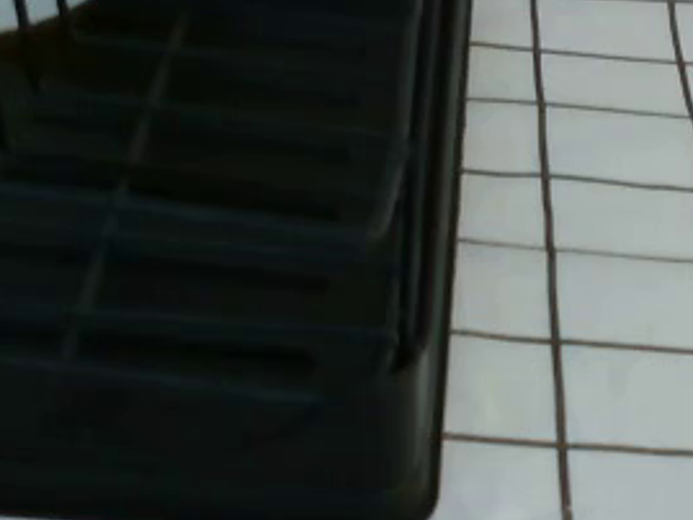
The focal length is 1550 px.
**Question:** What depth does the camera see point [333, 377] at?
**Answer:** That's 363 millimeters.

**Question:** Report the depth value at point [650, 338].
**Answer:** Maybe 427 millimeters.

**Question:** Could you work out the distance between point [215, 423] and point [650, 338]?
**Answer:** It comes to 135 millimeters.

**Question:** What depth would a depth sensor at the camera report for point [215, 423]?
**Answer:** Looks like 356 millimeters.

